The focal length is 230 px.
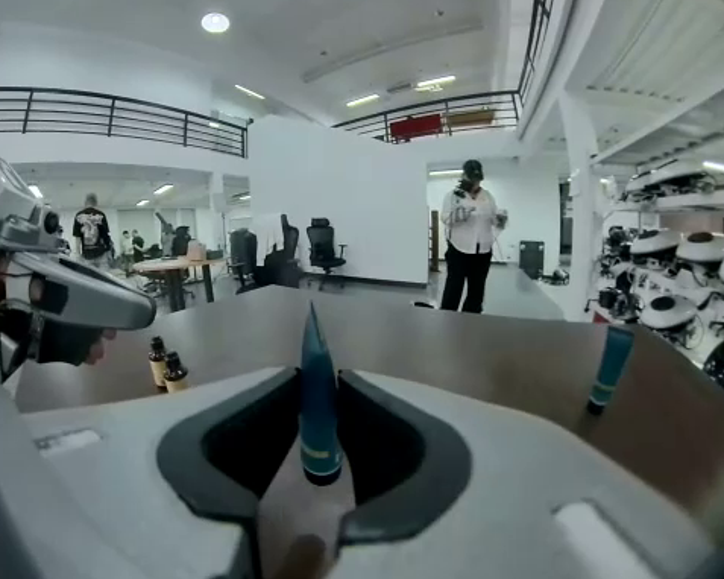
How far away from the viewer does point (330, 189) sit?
3.661 metres

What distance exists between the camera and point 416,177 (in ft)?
10.503

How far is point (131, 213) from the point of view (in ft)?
13.757

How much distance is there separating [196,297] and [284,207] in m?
2.316

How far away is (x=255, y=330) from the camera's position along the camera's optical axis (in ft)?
1.555

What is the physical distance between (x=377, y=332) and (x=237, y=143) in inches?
231.82

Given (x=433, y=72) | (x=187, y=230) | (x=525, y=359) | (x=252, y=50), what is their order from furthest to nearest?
(x=433, y=72), (x=252, y=50), (x=187, y=230), (x=525, y=359)

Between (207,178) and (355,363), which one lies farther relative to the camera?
(207,178)

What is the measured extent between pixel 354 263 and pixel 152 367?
3.673 metres

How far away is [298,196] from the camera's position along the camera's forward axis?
3.896 metres

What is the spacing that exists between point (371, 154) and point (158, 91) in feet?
14.192

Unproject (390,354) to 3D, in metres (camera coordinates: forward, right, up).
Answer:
(0.403, 0.051, -0.114)

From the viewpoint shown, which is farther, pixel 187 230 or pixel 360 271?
pixel 360 271

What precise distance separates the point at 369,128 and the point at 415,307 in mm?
5879

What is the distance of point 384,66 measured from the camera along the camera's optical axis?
4.883 metres

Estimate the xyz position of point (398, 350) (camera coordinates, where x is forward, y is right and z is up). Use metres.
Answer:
(0.418, 0.067, -0.110)

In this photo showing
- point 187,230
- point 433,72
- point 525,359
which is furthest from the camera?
point 433,72

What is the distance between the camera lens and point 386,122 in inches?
171.95

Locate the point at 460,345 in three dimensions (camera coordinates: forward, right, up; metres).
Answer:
(0.425, 0.186, -0.106)

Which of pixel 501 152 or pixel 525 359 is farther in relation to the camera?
pixel 501 152

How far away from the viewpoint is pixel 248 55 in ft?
11.373

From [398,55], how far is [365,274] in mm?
6130

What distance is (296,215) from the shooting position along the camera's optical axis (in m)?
4.005
